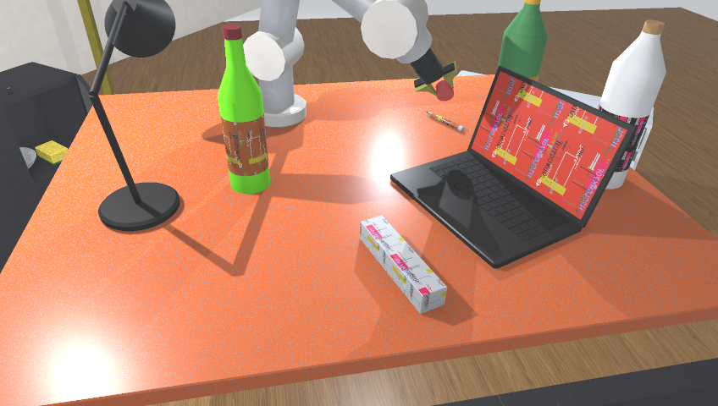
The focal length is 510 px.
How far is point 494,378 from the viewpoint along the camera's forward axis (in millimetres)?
1680

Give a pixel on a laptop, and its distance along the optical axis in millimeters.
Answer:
[521,171], 977 millimeters

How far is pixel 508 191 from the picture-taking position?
0.962 meters

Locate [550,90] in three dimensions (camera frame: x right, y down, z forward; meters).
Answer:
(0.347, -0.203, 0.915)

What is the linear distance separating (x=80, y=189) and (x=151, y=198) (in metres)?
0.165

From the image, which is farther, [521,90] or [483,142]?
[483,142]

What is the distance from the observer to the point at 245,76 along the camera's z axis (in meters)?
0.849

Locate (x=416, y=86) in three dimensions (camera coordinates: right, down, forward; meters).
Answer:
(0.120, -0.244, 1.060)

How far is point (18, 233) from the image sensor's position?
1.579 meters

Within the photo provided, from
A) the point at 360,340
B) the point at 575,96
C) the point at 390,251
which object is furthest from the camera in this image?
the point at 575,96

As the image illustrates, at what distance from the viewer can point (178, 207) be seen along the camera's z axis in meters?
0.907

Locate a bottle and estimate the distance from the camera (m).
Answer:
(634,89), 0.883 m

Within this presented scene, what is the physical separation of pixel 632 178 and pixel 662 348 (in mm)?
1085

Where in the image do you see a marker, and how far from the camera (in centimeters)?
(446,121), 120.8 centimeters

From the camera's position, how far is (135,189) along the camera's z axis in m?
0.870

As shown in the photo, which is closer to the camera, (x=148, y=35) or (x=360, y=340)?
(x=360, y=340)

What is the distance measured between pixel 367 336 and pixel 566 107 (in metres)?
0.537

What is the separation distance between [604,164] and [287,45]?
2.232 ft

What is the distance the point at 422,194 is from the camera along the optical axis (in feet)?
3.117

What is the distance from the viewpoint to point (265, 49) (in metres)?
1.084
